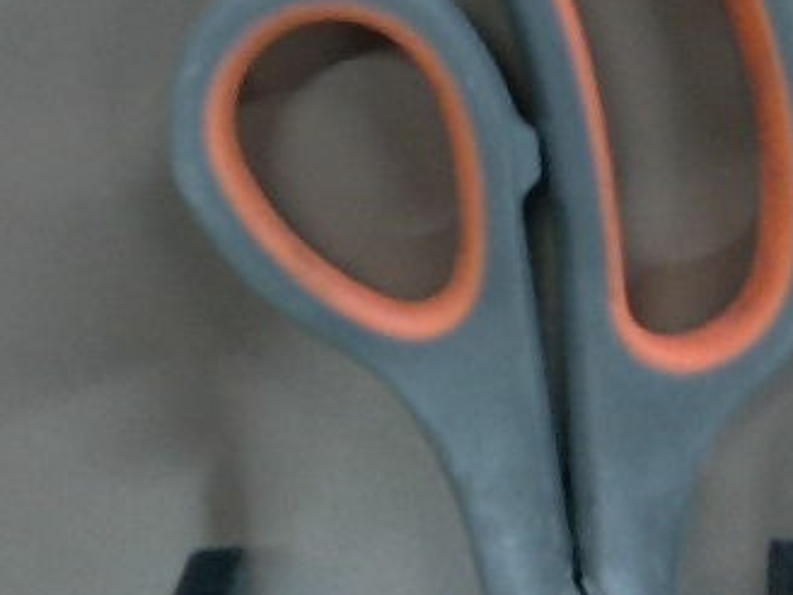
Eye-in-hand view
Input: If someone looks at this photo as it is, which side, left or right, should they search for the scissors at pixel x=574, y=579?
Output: right
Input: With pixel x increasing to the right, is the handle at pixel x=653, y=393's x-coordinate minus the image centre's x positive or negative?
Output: positive
